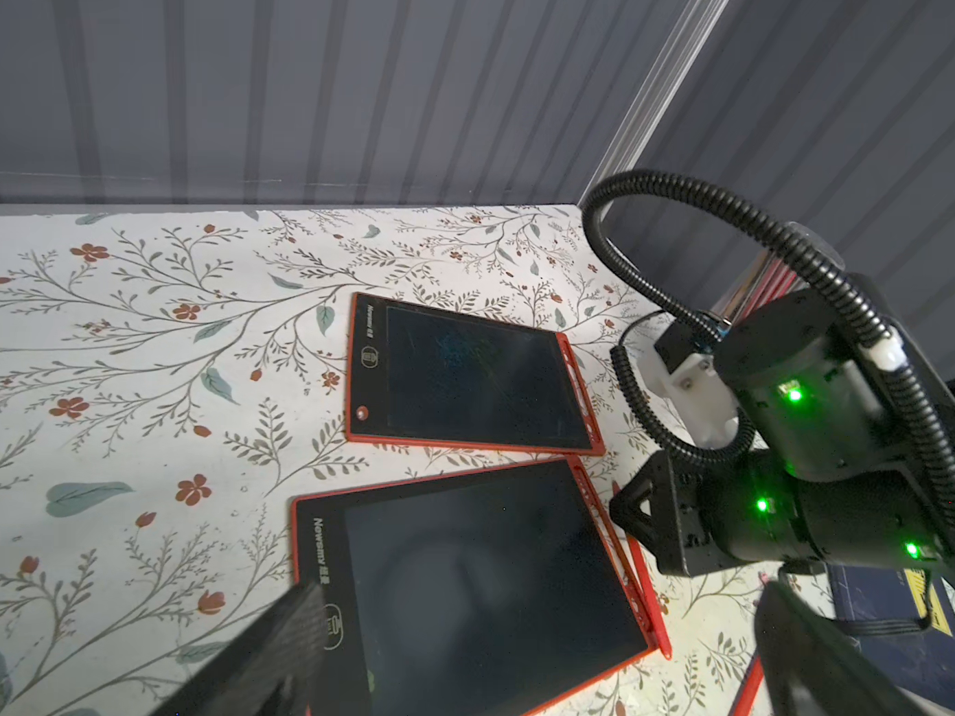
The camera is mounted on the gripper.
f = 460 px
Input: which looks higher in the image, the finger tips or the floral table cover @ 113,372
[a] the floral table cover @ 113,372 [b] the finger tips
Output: [a]
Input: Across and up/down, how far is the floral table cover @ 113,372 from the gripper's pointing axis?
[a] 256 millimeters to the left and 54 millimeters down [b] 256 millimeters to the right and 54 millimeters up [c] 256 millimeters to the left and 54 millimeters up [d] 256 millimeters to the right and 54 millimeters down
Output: [a]
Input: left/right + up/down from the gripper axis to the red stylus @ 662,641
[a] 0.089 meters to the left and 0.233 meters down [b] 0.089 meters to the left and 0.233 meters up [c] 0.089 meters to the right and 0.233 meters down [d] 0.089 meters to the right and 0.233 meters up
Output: [c]
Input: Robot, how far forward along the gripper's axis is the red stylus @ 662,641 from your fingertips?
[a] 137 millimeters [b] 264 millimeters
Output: [a]
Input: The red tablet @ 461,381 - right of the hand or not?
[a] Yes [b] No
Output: [b]
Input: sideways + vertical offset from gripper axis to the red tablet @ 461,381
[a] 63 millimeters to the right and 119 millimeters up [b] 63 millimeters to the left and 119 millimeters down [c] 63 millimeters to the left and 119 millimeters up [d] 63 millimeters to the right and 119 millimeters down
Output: [b]
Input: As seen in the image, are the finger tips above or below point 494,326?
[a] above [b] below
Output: [b]
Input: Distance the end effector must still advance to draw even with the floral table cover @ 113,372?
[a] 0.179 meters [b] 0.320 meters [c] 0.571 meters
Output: [a]
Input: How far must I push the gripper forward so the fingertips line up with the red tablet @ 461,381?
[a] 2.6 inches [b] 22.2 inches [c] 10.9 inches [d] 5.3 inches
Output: [c]
